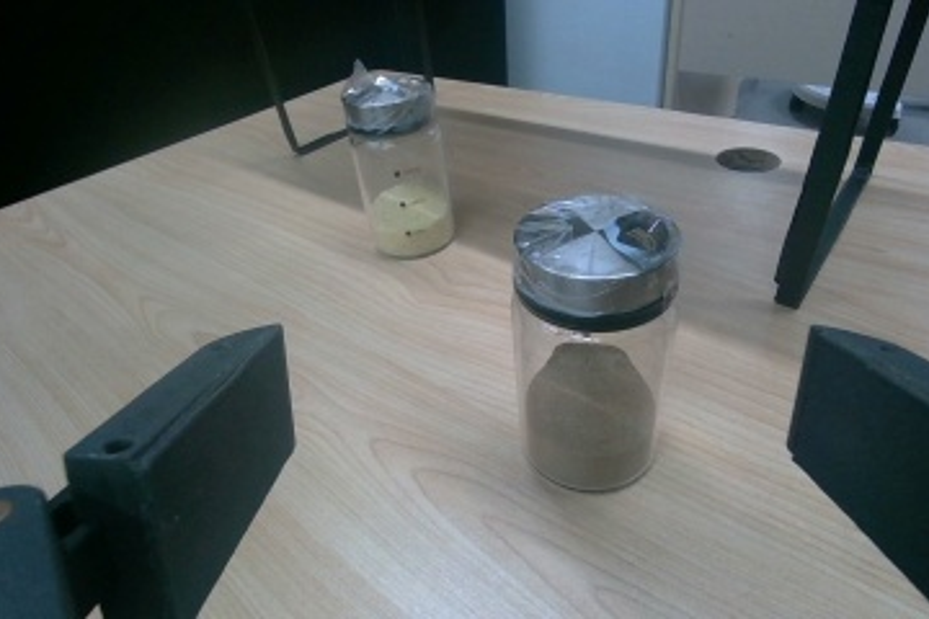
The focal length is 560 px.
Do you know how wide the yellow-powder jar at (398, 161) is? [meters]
The yellow-powder jar at (398, 161) measures 0.066 meters across.

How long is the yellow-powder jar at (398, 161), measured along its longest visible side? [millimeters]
The span of the yellow-powder jar at (398, 161) along its longest direction is 130 millimeters.

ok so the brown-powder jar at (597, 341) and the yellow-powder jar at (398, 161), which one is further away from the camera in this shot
In this photo, of the brown-powder jar at (597, 341) and the yellow-powder jar at (398, 161), the more distant one is the yellow-powder jar.

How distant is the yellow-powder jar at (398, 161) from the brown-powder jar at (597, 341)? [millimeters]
The brown-powder jar at (597, 341) and the yellow-powder jar at (398, 161) are 236 millimeters apart.

